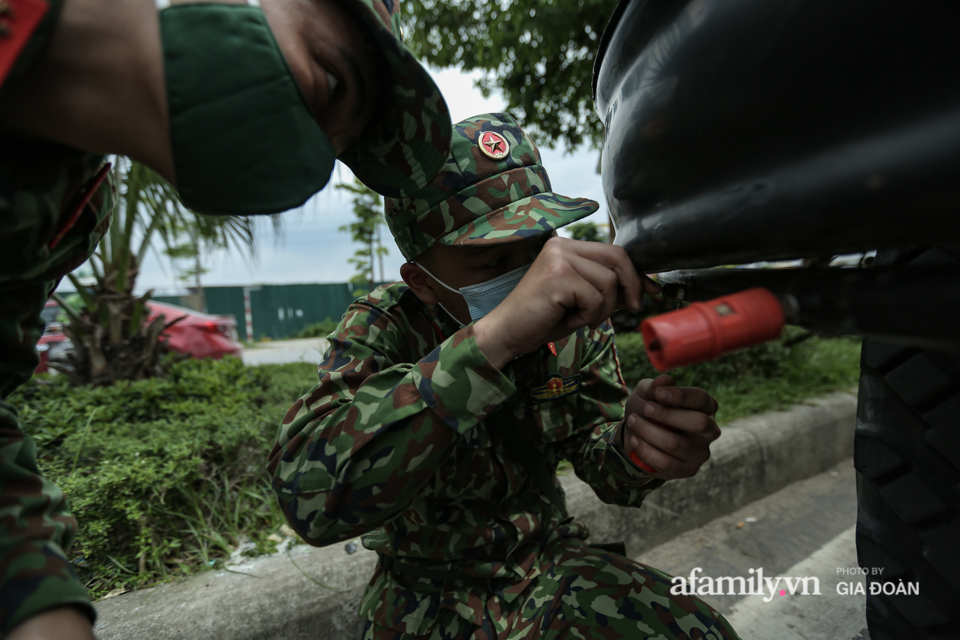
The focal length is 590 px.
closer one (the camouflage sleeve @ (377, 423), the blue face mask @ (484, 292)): the camouflage sleeve
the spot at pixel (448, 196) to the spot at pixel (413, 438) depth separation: 18cm
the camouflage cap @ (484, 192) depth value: 80cm
